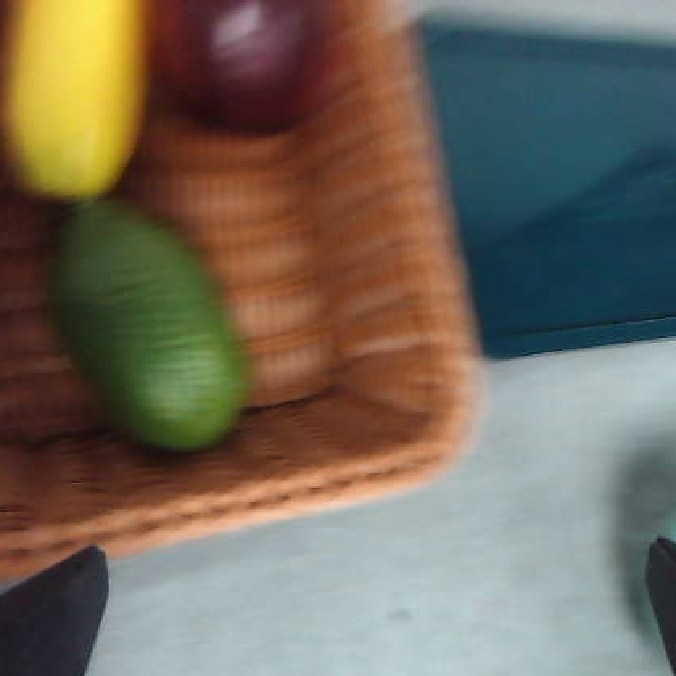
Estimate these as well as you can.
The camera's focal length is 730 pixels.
Sweeping your eyes across the image from right to left, which do you reach first, the purple fruit at (250, 57) or the banana?
The purple fruit
If the banana were reflected across the gripper in the camera view, which side of the gripper would it end up on, right or left?
Right
